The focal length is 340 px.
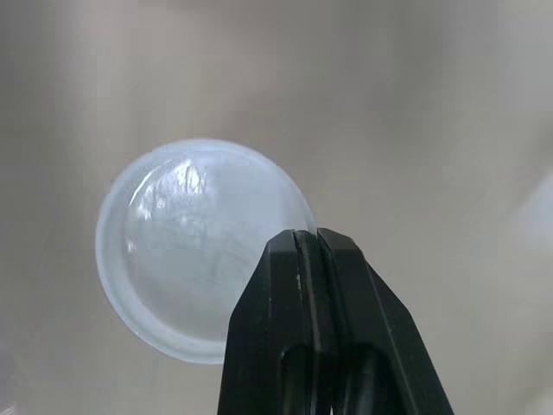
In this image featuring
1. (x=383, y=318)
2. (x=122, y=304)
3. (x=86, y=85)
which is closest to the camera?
(x=383, y=318)

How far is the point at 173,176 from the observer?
0.11 metres

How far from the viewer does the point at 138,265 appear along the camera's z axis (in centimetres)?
10.8

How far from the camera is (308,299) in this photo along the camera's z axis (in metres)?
0.06

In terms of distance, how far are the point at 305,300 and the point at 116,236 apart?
72mm

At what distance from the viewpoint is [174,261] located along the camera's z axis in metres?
0.11

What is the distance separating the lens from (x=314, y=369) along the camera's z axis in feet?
0.18

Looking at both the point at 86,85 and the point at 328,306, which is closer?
the point at 328,306

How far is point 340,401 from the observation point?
0.06 meters

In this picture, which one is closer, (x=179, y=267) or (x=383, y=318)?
(x=383, y=318)

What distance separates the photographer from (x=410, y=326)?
0.202 ft

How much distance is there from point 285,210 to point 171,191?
0.124 ft

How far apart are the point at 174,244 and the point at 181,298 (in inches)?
0.70

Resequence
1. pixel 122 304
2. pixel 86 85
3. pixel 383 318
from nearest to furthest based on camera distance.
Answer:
pixel 383 318, pixel 122 304, pixel 86 85

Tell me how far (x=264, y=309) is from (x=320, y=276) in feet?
0.05

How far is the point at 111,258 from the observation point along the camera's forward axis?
0.11 meters

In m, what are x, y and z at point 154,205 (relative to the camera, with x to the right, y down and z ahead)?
(-0.040, -0.001, 0.110)

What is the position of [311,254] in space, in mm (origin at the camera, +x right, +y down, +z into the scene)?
(8, 10, 77)

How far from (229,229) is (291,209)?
0.02 m

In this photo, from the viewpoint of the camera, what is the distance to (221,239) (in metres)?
0.11

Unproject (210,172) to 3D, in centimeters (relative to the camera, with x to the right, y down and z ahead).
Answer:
(-2.1, -1.2, 10.9)
